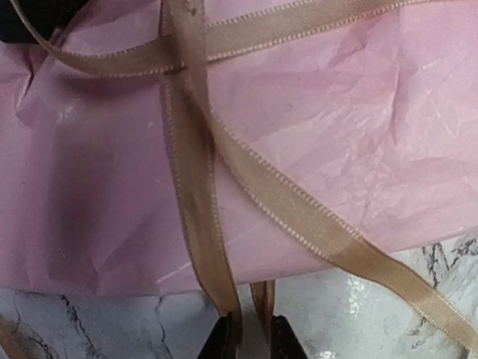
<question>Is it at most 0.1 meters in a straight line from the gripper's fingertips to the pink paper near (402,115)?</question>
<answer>Yes.</answer>
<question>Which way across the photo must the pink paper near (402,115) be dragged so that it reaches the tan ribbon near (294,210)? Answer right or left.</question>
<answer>left</answer>
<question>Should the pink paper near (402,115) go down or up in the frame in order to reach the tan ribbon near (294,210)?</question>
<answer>down</answer>
